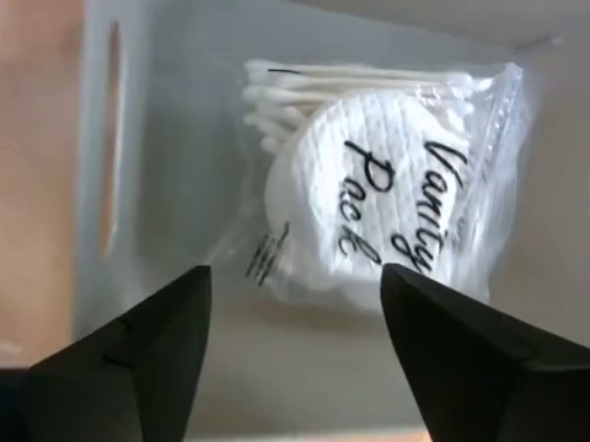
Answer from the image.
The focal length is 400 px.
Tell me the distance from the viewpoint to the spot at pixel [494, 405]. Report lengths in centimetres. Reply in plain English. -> The range from the camera to the spot at pixel [494, 405] is 6.7 cm.
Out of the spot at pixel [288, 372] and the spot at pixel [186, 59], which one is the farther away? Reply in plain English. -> For the spot at pixel [288, 372] versus the spot at pixel [186, 59], the deeper object is the spot at pixel [288, 372].
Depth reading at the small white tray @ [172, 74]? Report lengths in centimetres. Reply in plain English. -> From the viewpoint of this photo, the small white tray @ [172, 74] is 15.2 cm away.
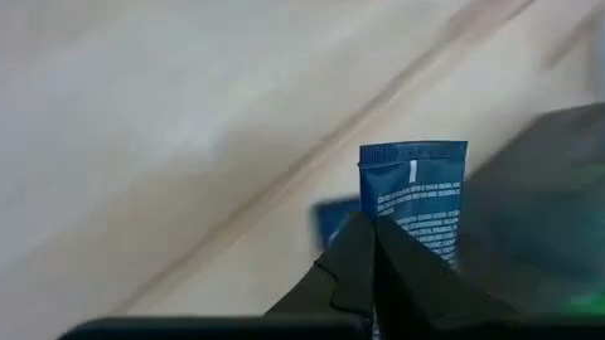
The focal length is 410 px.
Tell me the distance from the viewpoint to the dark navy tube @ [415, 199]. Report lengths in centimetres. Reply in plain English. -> The range from the camera to the dark navy tube @ [415, 199] is 11.4 cm.
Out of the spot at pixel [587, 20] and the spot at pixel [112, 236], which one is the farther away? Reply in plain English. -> For the spot at pixel [587, 20] versus the spot at pixel [112, 236], the deeper object is the spot at pixel [587, 20].
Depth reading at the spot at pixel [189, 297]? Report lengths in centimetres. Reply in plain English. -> From the viewpoint of this photo, the spot at pixel [189, 297] is 14.9 cm away.
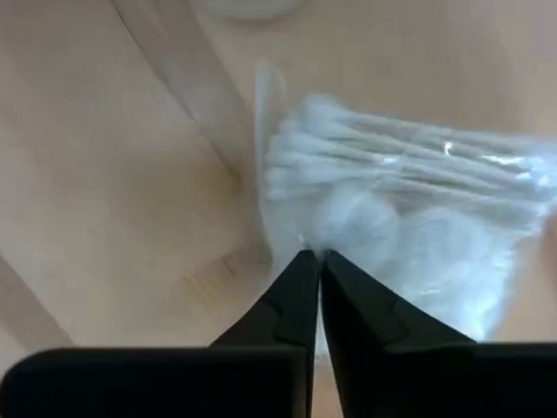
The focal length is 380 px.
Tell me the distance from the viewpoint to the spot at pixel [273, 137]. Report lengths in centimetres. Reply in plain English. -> The range from the camera to the spot at pixel [273, 137] is 12.1 cm.
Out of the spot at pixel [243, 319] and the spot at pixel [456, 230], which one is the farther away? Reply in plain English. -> For the spot at pixel [243, 319] versus the spot at pixel [456, 230], the deeper object is the spot at pixel [456, 230].
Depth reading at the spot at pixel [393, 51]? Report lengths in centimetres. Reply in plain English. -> From the viewpoint of this photo, the spot at pixel [393, 51] is 11.4 cm away.
